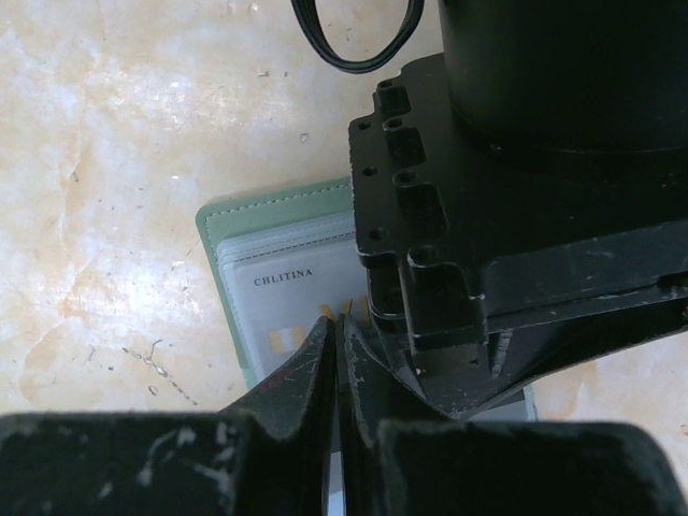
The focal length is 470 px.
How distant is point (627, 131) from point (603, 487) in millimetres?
50

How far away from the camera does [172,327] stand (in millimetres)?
161

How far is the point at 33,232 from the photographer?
14.9 cm

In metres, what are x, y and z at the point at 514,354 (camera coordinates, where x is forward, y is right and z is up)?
(0.105, 0.039, -0.022)

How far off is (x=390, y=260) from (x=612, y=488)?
0.168 feet

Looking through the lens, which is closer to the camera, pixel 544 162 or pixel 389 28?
pixel 544 162

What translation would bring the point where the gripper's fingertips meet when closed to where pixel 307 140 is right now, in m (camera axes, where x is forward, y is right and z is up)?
(0.004, -0.009, 0.060)

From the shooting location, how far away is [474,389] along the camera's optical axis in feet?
0.389

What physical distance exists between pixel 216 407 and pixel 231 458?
0.487 ft

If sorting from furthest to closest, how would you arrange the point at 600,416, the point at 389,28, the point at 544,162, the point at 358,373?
the point at 600,416 > the point at 389,28 > the point at 358,373 > the point at 544,162

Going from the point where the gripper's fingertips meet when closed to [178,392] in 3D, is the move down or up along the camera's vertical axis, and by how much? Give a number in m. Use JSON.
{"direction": "down", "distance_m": 0.027}

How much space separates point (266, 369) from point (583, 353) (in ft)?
0.318

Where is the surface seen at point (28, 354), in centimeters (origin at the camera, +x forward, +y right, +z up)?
(15.7, -10.7, -3.3)

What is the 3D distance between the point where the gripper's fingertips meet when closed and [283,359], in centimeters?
2.3

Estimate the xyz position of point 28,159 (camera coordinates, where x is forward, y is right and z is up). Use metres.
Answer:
(0.144, -0.098, 0.031)

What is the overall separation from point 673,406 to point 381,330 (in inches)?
7.13

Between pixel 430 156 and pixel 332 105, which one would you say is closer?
pixel 430 156

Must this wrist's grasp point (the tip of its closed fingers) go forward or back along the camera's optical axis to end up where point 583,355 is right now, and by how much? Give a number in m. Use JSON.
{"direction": "back", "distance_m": 0.041}

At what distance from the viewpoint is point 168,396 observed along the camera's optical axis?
0.166 meters

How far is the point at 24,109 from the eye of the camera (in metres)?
0.141

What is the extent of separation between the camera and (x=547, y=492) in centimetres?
3.0

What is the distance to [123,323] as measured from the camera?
158 millimetres

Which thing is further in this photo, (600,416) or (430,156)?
(600,416)

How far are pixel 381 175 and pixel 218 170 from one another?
0.078 meters

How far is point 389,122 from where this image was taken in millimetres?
96

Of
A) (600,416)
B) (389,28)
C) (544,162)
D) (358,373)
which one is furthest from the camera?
(600,416)

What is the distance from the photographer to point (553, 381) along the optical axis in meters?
0.183
